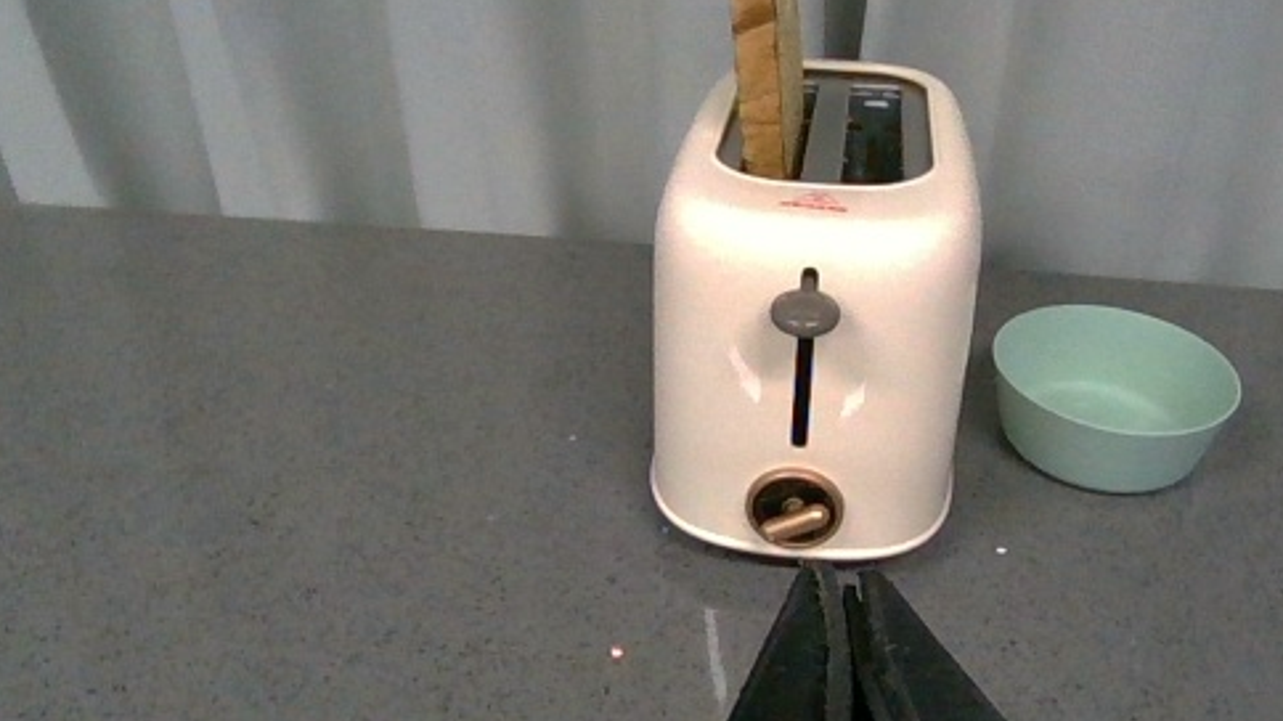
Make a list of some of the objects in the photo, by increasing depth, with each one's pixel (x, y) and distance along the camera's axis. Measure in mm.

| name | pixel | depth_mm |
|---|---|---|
| cream toaster | [812, 332] | 353 |
| light green bowl | [1104, 398] | 574 |

